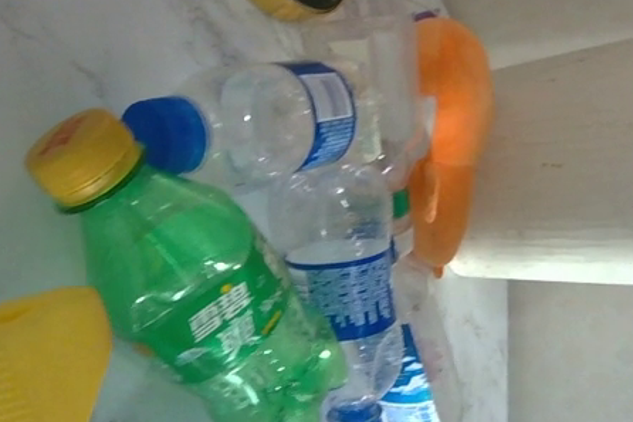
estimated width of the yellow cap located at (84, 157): 3 centimeters.
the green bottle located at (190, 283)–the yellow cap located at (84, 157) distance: 5 centimeters.
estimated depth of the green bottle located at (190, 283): 18 centimeters.
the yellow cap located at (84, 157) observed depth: 16 centimeters.
